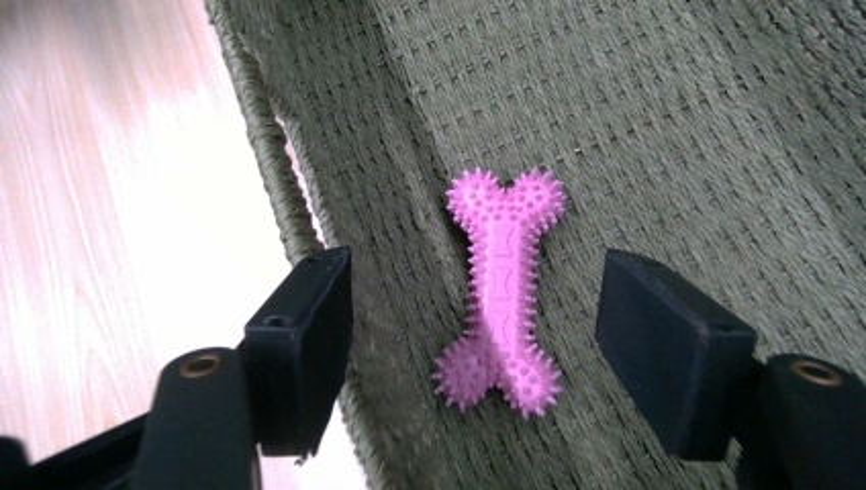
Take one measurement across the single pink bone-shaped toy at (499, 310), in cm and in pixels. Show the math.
Physical size ≈ 9.4 cm
Endpoints: (497, 386), (503, 186)
Size in pixels = √((503 - 497)² + (386 - 186)²) = 200 px
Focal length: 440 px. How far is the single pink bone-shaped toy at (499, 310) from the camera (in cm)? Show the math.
Distance = focal length × physical size / size in pixels = 440 × 9.4 / 200 = 20.7 cm
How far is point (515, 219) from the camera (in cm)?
21.1
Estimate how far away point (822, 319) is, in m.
0.210
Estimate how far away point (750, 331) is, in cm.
6.7
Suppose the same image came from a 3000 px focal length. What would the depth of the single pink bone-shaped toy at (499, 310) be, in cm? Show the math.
Distance = focal length × physical size / size in pixels = 3000 × 9.4 / 200 = 141.0 cm
